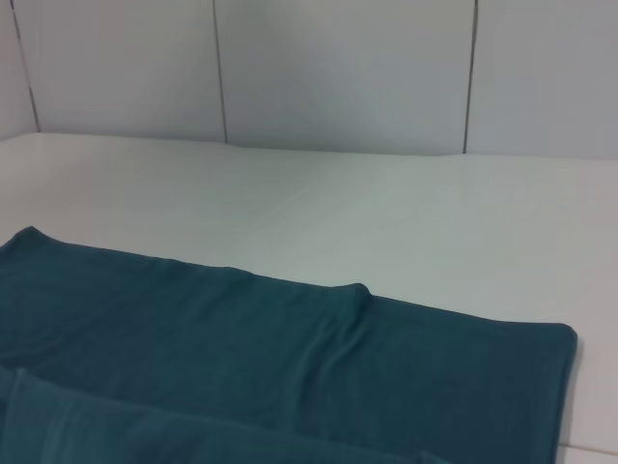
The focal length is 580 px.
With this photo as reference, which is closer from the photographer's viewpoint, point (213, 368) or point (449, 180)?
point (213, 368)

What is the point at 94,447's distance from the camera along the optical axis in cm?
33.1

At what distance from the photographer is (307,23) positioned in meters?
0.858

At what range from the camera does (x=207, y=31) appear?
2.954 ft

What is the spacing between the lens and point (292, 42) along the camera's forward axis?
2.870 feet

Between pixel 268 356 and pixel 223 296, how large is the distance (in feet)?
0.325

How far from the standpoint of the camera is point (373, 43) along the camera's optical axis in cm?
84.6

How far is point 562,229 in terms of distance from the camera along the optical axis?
2.018 ft

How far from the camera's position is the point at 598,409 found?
0.352m

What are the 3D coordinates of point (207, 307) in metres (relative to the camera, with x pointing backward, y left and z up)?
(-0.476, 0.088, -0.060)

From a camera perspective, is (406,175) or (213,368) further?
(406,175)

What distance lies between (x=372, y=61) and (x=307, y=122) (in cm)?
13.8

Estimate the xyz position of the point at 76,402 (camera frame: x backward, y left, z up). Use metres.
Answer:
(-0.369, 0.148, -0.105)

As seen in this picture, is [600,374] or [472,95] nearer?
[600,374]

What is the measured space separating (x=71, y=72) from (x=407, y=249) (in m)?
0.710

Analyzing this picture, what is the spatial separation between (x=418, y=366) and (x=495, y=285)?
14.3 centimetres

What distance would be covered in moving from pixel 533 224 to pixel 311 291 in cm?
27.7

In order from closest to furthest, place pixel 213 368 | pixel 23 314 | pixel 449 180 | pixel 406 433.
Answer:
pixel 406 433, pixel 213 368, pixel 23 314, pixel 449 180

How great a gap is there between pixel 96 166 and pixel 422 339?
62.9 centimetres

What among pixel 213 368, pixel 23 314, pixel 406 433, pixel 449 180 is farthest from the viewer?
pixel 449 180

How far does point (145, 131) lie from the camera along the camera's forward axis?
1.004 metres

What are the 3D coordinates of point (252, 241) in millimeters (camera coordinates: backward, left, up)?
(-604, 64, -7)

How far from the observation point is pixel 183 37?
914 mm
